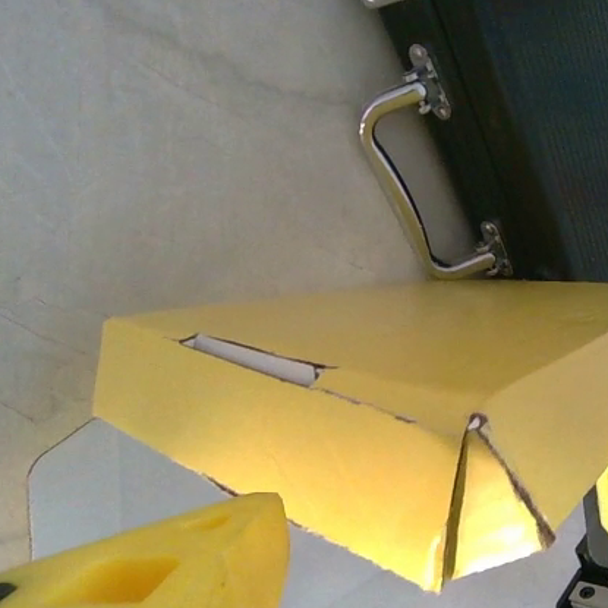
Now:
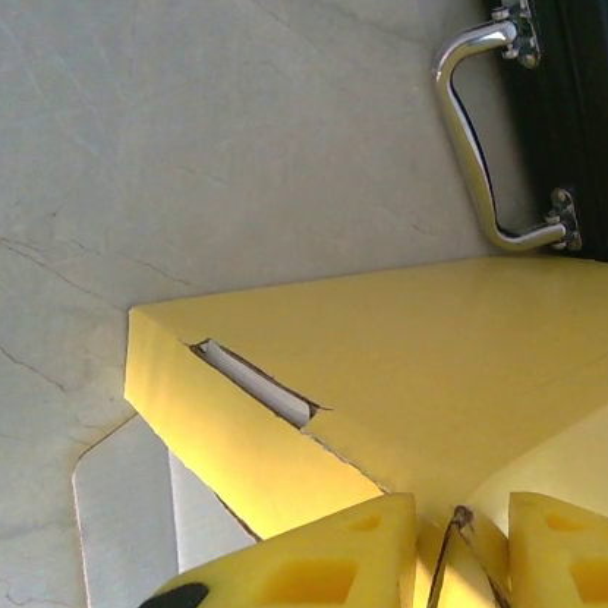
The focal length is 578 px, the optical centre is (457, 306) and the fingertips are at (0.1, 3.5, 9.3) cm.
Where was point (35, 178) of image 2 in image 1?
[2, 251]
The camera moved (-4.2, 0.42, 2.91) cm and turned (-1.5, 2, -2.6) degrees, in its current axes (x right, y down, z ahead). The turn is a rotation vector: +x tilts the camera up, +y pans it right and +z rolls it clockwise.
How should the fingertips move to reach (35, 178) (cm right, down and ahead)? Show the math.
Same point in image 1: (2, 251)
Lens distortion: small
Corrected for the turn = (2, 251) rotated by (1.5, -2, 2.6) degrees = (-30, 212)
Disparity in x = -30 - 35 = -65 px
Pixels from centre = -30 - 457 = -487 px
Depth = (focal length · move right - pixels from centre · move ahead) / disparity = (578 · (-4.2) - (-487) · 2.91) / (-65) = (-2427.6 - (-1417.17)) / (-65) = -1010.43 / (-65) = 15.5 cm
Right of the camera ≈ -11.5 cm
Down from the camera ≈ -3.5 cm
From the fingertips = (right, down, depth) - fingertips = (-11.5, -3.5, 15.5) - (0.1, 3.5, 9.3) = (-11.6, -7.0, 6.2) cm
Between the fingers? no
